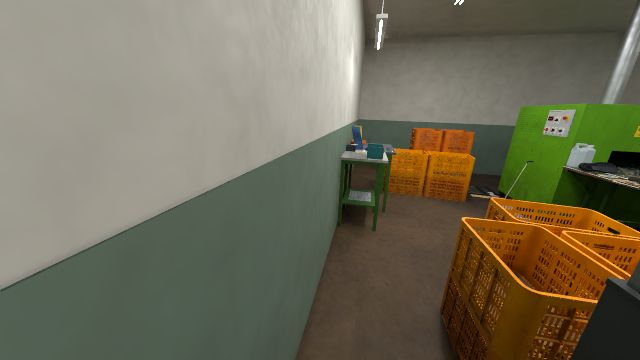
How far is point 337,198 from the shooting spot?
2.435 m

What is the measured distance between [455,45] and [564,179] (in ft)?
11.255

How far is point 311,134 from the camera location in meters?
1.081

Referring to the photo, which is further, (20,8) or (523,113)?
(523,113)

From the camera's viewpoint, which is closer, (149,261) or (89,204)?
(89,204)

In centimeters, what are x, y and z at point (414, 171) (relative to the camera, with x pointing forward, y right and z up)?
(351.1, 147.6, 13.3)

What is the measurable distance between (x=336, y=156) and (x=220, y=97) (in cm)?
165.3

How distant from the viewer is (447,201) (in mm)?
3426

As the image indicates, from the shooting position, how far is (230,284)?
492 millimetres

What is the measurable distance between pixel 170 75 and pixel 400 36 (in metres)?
5.561

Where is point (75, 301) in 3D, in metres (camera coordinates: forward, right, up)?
(0.220, -0.239, -0.119)

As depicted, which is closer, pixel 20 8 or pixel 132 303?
pixel 20 8

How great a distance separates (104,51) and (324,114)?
116.9cm

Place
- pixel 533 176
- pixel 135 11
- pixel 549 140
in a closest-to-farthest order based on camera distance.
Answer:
pixel 135 11 < pixel 549 140 < pixel 533 176

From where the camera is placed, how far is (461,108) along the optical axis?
4.905 metres

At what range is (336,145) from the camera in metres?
1.956

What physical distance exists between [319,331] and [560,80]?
6.330 meters

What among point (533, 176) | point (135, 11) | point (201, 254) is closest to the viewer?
point (135, 11)

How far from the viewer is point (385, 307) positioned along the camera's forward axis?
4.948ft

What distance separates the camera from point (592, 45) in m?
4.180

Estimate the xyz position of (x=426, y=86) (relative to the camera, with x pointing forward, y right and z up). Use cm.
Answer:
(493.0, 233.6, 205.1)

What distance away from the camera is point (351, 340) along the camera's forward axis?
50.45 inches

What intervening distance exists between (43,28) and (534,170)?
13.642 ft
